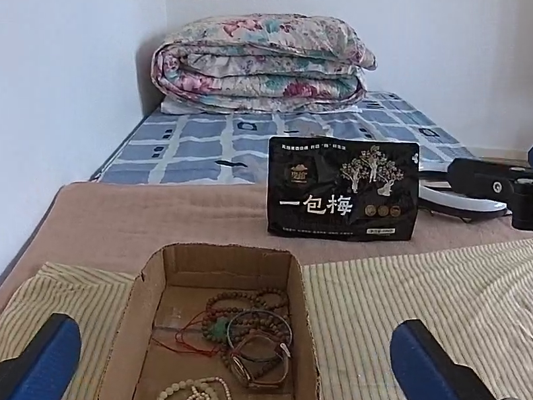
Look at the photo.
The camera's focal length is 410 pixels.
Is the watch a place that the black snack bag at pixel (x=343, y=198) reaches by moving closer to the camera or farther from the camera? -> closer
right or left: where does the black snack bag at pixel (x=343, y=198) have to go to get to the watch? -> left
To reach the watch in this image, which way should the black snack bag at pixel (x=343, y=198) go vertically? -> down
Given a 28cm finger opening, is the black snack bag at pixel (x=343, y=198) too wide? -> no
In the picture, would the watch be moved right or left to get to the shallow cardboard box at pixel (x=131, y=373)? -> left
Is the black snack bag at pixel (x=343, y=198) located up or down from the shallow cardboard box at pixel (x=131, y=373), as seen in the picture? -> up
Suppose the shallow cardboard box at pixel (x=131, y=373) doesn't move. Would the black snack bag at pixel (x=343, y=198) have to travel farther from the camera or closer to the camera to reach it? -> closer
